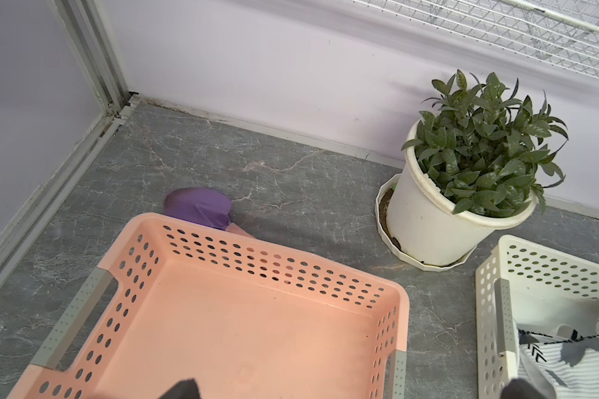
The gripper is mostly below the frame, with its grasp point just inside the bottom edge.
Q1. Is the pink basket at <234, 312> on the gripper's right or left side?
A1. left

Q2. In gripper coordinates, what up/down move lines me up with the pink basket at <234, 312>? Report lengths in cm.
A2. 16.6 down

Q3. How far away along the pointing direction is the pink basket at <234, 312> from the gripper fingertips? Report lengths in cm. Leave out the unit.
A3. 22.0

